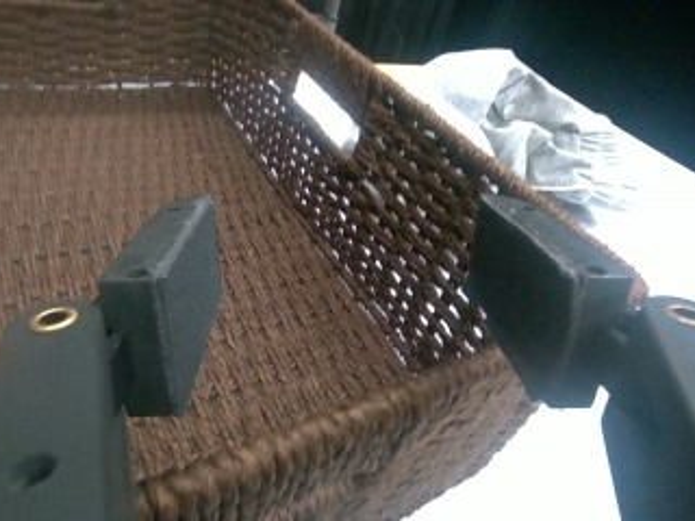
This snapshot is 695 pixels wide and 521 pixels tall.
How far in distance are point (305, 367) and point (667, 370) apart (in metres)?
0.184

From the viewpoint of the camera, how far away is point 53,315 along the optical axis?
7.3 cm

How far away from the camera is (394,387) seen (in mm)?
97

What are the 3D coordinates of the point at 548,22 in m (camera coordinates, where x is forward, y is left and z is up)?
(1.179, -0.491, 0.584)

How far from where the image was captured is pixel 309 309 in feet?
0.856

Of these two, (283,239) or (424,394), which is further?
(283,239)

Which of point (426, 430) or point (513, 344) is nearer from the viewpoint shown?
point (513, 344)

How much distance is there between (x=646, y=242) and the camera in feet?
1.418

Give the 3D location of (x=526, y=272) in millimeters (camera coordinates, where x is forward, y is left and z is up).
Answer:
(91, -34, -2)

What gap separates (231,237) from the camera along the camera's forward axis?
28.8cm

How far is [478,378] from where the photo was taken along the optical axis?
0.318ft

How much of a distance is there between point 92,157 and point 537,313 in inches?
12.38

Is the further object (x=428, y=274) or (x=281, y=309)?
(x=281, y=309)

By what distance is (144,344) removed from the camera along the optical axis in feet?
0.249

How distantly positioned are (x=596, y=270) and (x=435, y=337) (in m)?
0.153

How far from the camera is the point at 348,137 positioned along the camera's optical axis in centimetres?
26.5

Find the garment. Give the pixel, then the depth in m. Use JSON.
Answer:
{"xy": [541, 131], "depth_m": 0.391}

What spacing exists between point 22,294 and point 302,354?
13.9 cm
